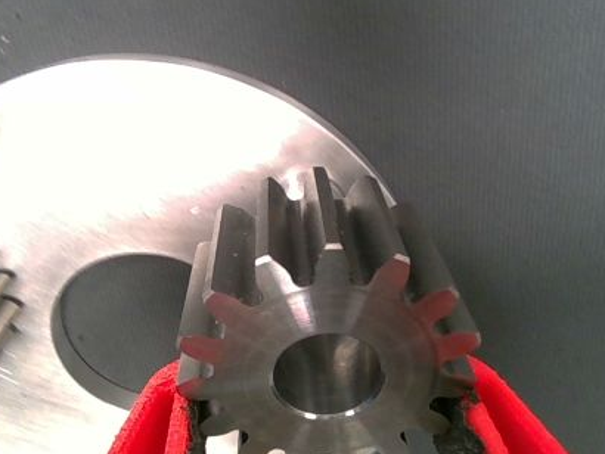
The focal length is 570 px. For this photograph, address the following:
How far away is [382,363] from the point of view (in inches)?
3.13

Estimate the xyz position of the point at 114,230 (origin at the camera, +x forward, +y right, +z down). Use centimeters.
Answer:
(12.4, -4.2, 0.1)

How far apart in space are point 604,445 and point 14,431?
0.168m

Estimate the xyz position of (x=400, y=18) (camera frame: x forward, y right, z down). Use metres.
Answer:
(0.115, 0.019, -0.042)

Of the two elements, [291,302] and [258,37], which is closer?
[291,302]

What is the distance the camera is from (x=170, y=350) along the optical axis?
147 mm

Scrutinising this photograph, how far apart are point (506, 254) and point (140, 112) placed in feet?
0.297

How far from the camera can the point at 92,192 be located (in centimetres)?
12.0

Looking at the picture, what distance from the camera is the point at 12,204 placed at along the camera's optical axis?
0.397ft

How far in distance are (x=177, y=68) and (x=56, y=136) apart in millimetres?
30

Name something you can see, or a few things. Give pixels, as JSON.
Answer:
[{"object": "planetary gear", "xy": [331, 339]}]

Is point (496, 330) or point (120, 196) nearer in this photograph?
point (120, 196)

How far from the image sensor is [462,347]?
0.259 ft

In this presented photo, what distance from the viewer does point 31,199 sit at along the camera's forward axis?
121mm

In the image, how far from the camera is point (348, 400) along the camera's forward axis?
85 millimetres

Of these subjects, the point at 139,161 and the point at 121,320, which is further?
the point at 121,320

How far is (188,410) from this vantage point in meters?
0.079

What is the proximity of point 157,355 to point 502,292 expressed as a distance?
0.295 ft
